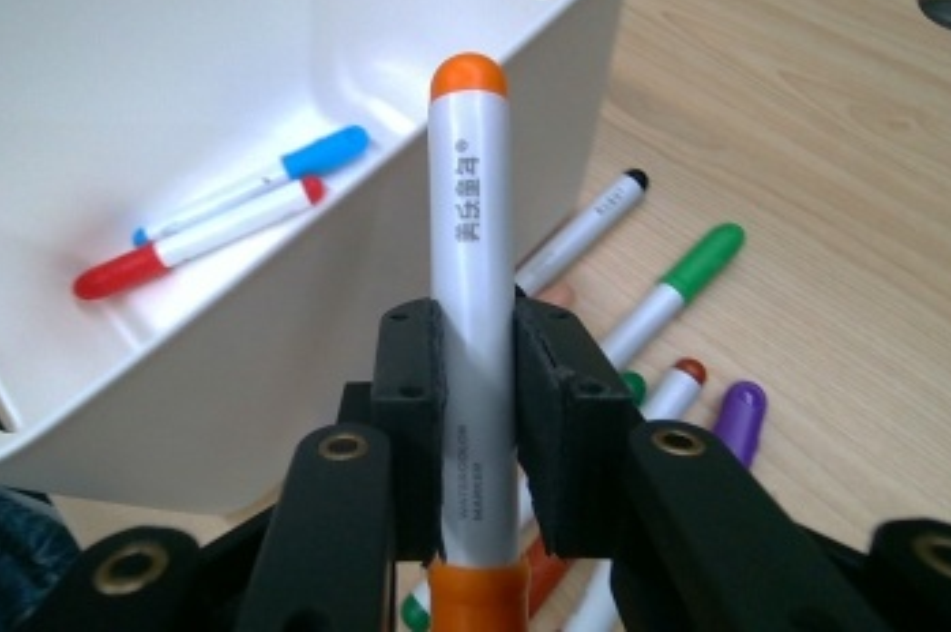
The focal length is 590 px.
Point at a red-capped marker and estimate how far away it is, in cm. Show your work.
Pixel: (145, 262)
Edge pixels: (78, 293), (322, 184)
Span in pixels = √((322 - 78)² + (293 - 184)²) = 267 px
Physical span ≈ 13.2 cm
Distance from the camera = focal length · physical span / span in pixels = 590 · 13.2 / 267 = 29.2 cm
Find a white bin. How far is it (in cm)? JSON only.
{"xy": [61, 102], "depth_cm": 24.9}
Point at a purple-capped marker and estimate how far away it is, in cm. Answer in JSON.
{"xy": [745, 401], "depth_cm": 23.6}
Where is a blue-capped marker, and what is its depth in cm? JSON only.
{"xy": [317, 159], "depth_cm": 30.5}
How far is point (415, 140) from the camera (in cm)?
14.5
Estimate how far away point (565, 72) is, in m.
0.18
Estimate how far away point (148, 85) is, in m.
0.27
